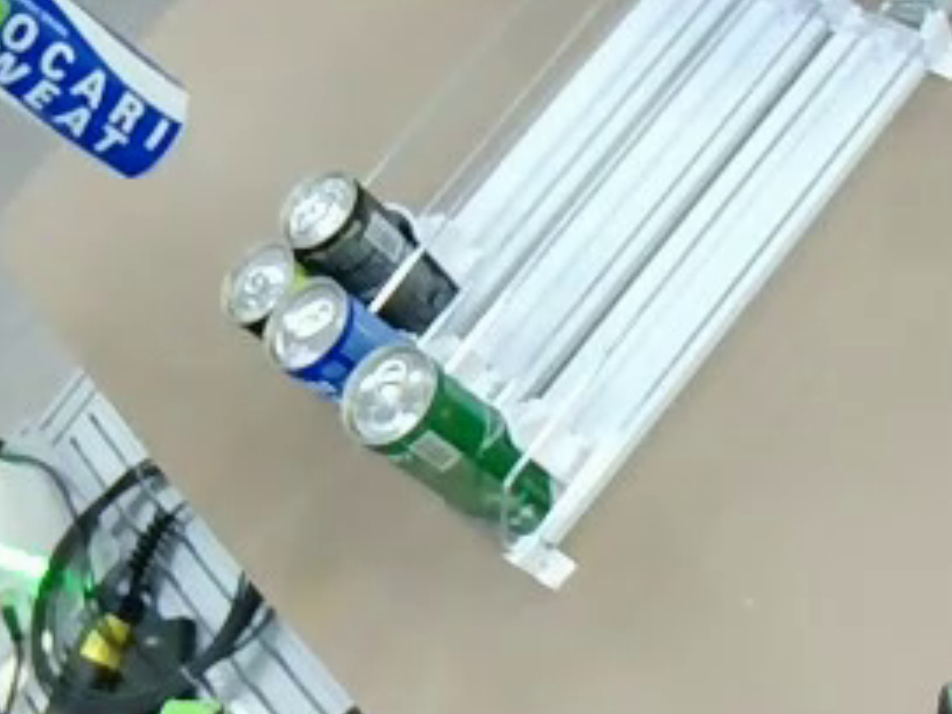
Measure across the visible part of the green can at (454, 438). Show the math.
True span ~ 4.8 cm
Edges: (420, 481), (484, 402)
Span in pixels = sqrt((484 - 420)**2 + (481 - 402)**2) = 102 px
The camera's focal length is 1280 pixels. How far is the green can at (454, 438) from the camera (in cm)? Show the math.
Depth = focal length * true span / span in pixels = 1280 * 4.8 / 102 = 60.2 cm
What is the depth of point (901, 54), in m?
0.718
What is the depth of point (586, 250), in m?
0.752
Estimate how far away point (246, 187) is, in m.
0.936
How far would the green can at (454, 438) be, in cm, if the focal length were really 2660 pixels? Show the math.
Depth = focal length * true span / span in pixels = 2660 * 4.8 / 102 = 125.2 cm
